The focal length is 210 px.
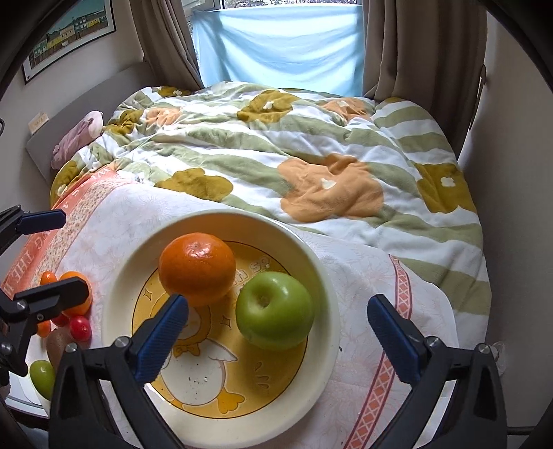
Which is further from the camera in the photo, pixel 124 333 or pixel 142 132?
pixel 142 132

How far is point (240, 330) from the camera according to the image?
12.4cm

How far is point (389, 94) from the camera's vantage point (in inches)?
27.79

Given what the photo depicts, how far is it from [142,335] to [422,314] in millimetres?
198

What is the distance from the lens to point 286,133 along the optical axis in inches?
23.99

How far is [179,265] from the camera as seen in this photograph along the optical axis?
0.448 feet

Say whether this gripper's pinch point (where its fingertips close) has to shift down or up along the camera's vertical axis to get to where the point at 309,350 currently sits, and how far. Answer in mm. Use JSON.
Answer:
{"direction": "down", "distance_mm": 46}

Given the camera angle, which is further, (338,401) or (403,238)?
(403,238)

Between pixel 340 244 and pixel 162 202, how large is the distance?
9.39 inches

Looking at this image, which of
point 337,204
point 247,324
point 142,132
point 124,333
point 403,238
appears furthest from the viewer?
point 142,132

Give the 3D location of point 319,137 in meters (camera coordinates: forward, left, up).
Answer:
(0.569, -0.125, 0.290)

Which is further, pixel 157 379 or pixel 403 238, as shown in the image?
pixel 403 238

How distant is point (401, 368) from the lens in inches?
2.53

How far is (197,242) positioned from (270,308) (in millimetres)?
73

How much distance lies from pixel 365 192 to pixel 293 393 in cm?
44.7

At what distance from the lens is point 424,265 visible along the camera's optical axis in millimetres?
332

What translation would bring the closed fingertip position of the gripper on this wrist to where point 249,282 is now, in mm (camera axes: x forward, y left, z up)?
(4, 19, 7)

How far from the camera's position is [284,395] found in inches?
4.59

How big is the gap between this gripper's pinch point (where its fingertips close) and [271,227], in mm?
64

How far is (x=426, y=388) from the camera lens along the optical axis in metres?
0.04

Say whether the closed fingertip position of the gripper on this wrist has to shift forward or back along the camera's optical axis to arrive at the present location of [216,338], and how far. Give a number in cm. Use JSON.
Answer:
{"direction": "forward", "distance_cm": 2.2}

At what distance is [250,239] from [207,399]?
5.69 inches

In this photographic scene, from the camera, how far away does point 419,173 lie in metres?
0.50

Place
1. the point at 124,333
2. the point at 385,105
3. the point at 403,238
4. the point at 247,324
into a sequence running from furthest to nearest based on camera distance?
the point at 385,105
the point at 403,238
the point at 124,333
the point at 247,324

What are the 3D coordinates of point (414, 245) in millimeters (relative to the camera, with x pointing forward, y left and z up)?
(368, -282, -20)

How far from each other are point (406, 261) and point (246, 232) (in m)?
0.32

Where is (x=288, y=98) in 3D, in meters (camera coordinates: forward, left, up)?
(0.690, -0.045, 0.529)
